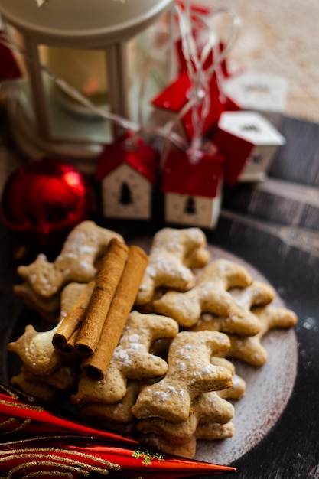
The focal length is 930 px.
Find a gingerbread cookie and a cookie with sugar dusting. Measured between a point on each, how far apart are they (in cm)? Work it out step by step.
Gingerbread cookie: at (69, 260), depth ≈ 57.7 cm
Cookie with sugar dusting: at (212, 299), depth ≈ 56.2 cm
Difference across the image ≈ 9.0 cm
Depth difference = 57.7 - 56.2 = 1.5 cm
Total distance = √(difference across the image² + depth difference²) = √(9.0² + 1.5²) = 9.1 cm
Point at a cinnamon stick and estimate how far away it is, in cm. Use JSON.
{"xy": [118, 314], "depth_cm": 54.2}
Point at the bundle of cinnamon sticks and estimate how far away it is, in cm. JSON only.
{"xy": [103, 308], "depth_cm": 53.8}
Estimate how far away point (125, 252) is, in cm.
57.0
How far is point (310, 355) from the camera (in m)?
0.583
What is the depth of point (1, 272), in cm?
63.0
